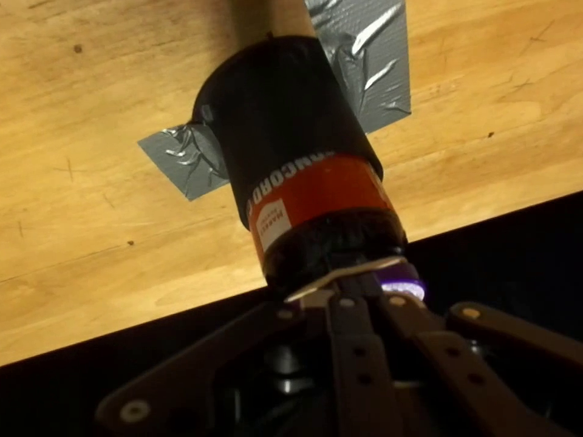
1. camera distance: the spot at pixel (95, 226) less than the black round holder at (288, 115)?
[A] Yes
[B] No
[B] No
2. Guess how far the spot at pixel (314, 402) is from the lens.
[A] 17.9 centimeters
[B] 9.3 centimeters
[B] 9.3 centimeters
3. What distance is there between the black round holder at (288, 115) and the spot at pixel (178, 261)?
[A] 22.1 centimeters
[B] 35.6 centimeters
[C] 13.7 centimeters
[A] 22.1 centimeters
